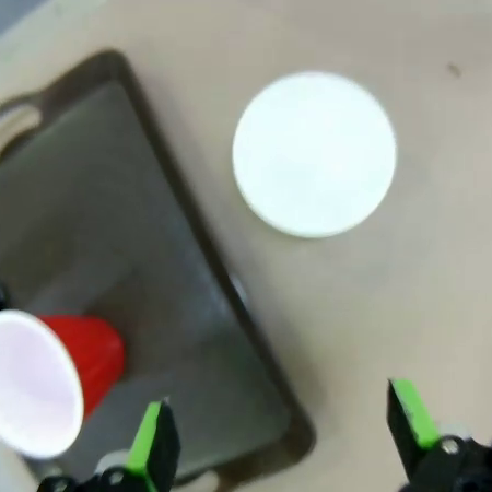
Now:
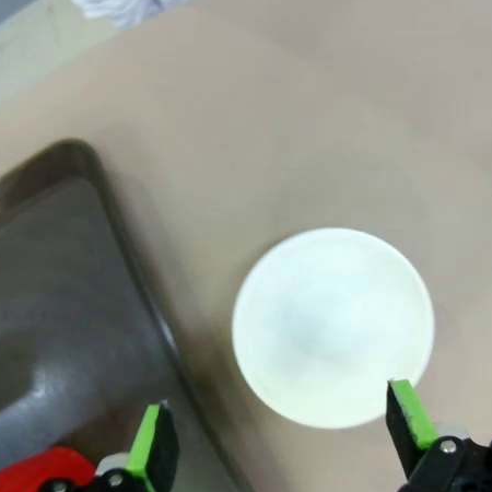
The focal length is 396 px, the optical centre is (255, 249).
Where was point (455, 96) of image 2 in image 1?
[396, 1]
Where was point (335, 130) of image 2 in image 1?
[299, 29]
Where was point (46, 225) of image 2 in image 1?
[80, 115]
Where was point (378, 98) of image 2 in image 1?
[332, 6]
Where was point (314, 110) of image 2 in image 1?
[281, 18]
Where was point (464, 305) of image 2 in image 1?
[428, 156]
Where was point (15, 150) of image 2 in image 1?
[53, 69]
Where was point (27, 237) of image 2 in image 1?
[65, 126]
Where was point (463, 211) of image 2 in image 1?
[414, 82]
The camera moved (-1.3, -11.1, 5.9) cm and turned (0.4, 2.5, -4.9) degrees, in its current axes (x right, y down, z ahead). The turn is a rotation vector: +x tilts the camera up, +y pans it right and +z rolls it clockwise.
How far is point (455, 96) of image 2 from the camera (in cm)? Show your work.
Same point in image 1: (396, 1)
Lens distortion: too large to triangulate
Depth by eye ≈ 27.5 cm
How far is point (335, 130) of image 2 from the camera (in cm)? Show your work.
Same point in image 1: (299, 29)
Lens distortion: too large to triangulate
Depth by eye ≈ 26.6 cm
